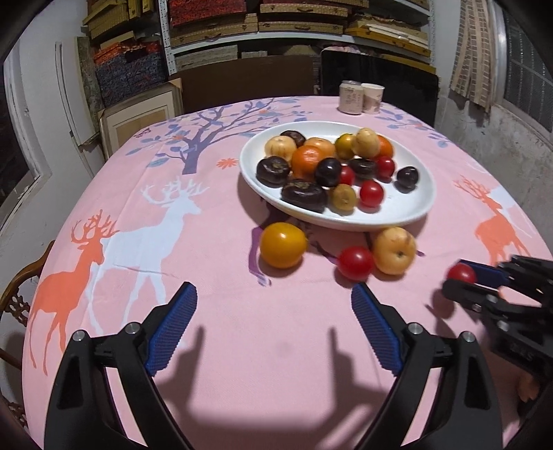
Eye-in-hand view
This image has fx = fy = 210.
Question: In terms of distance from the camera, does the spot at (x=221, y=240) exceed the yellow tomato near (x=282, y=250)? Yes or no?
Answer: Yes

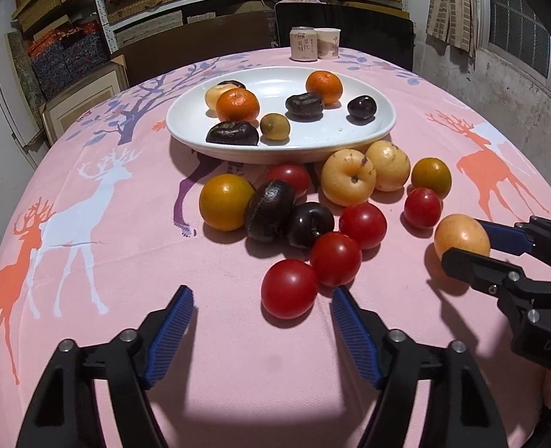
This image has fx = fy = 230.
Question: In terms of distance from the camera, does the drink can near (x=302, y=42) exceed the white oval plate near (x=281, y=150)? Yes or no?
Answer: Yes

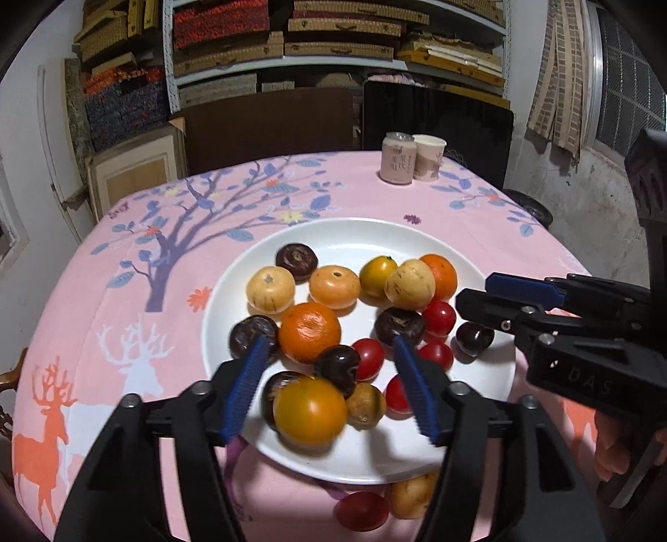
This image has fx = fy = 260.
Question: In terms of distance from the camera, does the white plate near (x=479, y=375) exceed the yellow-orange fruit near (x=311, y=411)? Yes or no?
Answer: Yes

